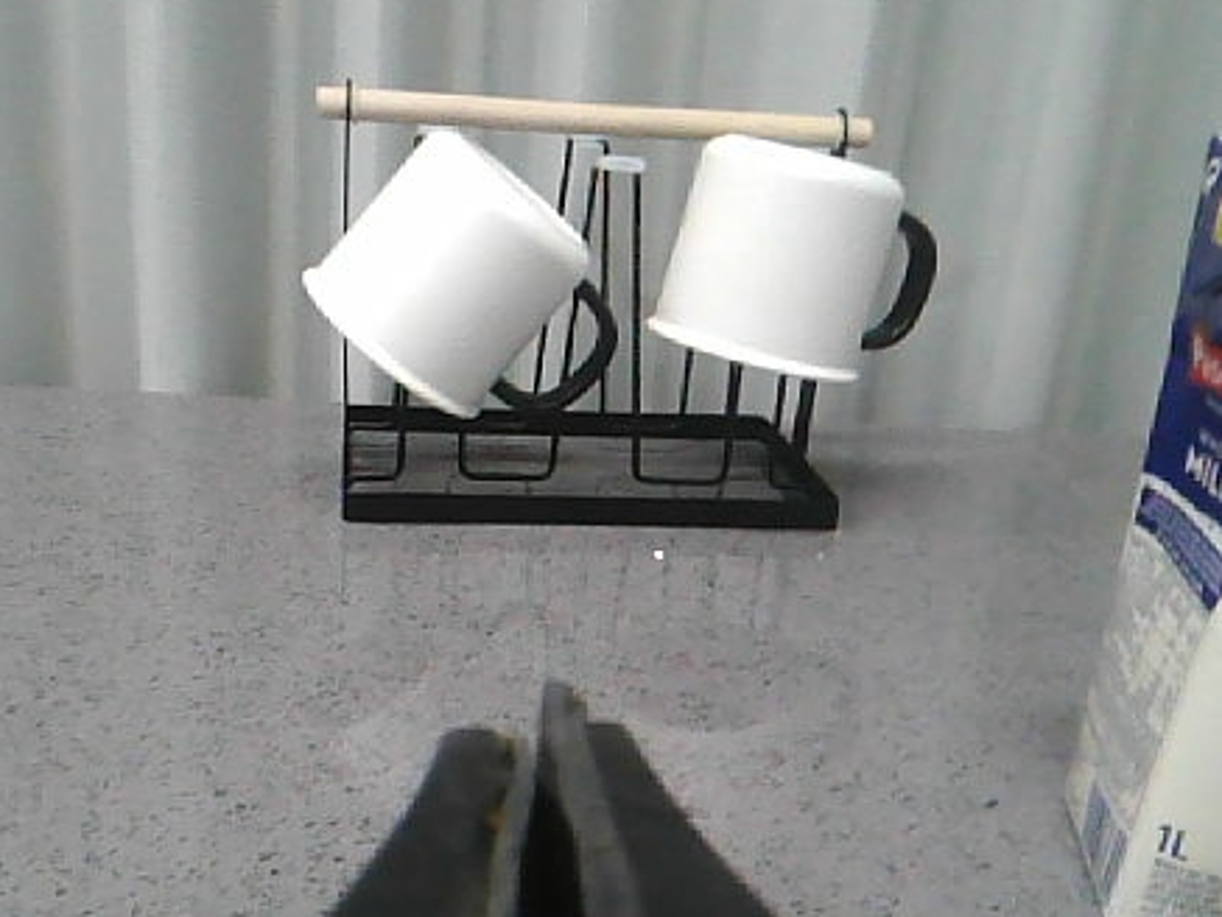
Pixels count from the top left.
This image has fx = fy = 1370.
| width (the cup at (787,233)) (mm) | 87 |
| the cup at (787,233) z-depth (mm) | 553 |
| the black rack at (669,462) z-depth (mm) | 700 |
